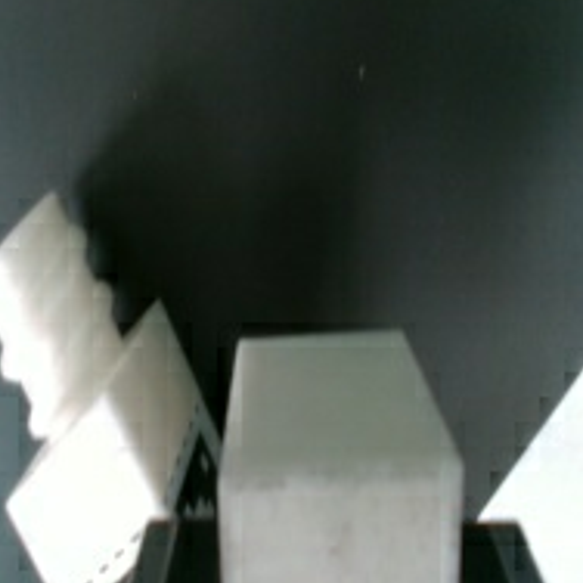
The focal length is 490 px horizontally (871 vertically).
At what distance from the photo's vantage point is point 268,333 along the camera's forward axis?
12.8 cm

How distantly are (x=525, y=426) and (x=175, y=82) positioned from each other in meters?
0.100

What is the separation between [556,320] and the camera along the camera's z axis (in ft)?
0.389

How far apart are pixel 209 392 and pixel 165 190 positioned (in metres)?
0.032

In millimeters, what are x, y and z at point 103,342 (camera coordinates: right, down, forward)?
(-42, 6, 111)

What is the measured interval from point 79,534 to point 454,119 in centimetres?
9.9

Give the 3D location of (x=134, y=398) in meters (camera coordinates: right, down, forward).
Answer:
(-0.034, 0.013, 0.108)

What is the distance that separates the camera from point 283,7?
112 millimetres

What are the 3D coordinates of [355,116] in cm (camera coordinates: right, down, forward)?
(1.5, -2.3, 11.5)

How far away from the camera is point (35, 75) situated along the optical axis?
122 millimetres

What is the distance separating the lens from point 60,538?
0.355ft

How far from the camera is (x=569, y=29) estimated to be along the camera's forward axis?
10.7 cm

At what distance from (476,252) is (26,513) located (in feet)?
0.354

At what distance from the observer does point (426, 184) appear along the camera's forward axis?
0.116 m

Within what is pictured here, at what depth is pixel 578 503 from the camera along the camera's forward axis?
12.7 centimetres

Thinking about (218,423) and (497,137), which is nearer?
(497,137)

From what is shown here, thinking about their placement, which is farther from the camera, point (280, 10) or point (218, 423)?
point (218, 423)

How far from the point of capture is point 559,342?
0.119 meters

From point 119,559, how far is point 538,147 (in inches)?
4.21

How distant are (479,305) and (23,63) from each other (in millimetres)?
117
